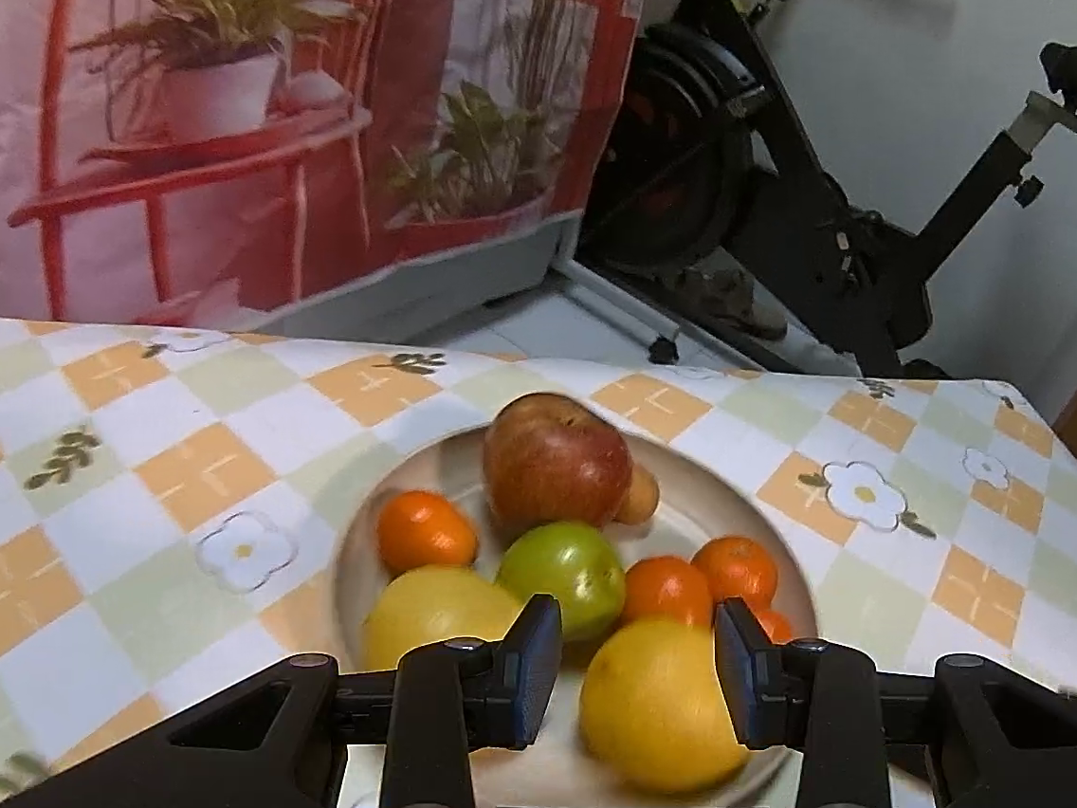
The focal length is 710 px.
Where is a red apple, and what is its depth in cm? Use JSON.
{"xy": [555, 469], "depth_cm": 27.2}
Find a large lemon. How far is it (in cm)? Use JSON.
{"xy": [661, 708], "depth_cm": 21.2}
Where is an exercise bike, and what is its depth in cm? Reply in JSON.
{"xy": [830, 193], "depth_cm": 91.9}
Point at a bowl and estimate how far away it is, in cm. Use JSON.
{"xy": [752, 521], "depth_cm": 32.3}
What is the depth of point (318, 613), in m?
0.256
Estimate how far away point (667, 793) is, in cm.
22.4
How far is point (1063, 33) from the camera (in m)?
0.940
